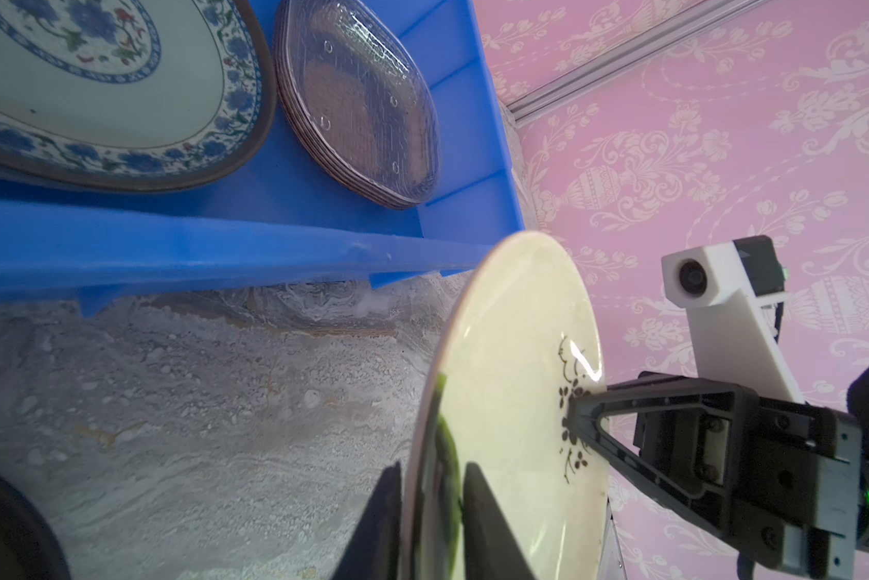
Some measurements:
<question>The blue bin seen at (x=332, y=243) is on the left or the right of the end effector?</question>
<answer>left</answer>
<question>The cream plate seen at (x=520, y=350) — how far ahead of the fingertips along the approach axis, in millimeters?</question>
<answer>48 mm</answer>
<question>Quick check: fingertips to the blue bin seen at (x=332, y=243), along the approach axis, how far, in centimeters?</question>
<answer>4.5 cm</answer>
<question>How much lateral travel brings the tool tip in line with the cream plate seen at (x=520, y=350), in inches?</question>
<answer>1.4 in right</answer>
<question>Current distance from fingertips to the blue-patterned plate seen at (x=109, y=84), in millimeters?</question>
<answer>186 mm</answer>
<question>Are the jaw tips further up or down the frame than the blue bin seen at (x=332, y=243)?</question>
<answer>down</answer>
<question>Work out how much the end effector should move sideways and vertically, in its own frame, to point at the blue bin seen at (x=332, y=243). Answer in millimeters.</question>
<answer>33 mm left / 48 mm up</answer>
